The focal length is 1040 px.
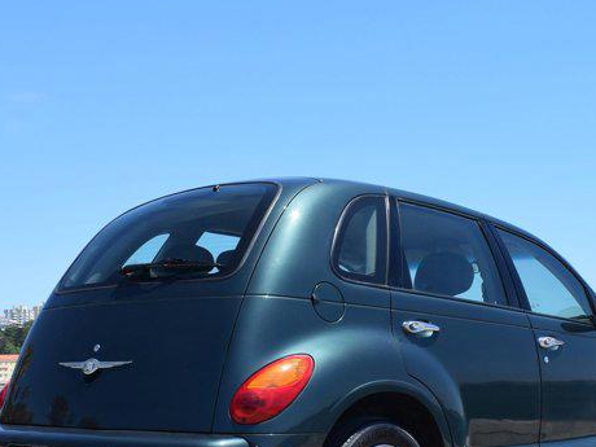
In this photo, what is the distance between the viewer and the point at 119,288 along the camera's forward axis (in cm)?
442

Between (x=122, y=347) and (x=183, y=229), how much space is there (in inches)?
26.3

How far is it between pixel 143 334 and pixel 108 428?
39 cm

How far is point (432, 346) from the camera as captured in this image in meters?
4.49

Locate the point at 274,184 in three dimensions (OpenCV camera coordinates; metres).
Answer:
(-0.10, -0.17, 4.50)

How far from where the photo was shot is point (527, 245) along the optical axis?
5.83 metres

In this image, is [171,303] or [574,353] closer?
[171,303]

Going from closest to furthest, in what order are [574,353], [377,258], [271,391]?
[271,391]
[377,258]
[574,353]

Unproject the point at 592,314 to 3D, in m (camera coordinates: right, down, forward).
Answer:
(1.71, 0.53, 5.95)

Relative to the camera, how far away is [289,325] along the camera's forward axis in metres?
3.97

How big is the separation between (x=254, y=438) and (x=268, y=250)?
77cm

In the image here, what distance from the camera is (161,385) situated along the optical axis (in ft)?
13.1

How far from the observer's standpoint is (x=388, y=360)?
4.18 metres

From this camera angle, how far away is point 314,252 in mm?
4242

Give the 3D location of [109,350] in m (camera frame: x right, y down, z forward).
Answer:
(-0.76, 0.51, 4.22)

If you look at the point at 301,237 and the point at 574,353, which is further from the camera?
the point at 574,353

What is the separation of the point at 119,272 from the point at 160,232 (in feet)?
0.95

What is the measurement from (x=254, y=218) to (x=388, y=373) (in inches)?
33.0

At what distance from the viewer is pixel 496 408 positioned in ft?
15.7

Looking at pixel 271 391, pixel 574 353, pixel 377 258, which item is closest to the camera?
pixel 271 391

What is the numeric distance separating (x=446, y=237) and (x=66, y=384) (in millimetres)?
1949

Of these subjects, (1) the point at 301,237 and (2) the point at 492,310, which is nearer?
(1) the point at 301,237

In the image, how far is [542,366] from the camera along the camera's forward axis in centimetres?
523
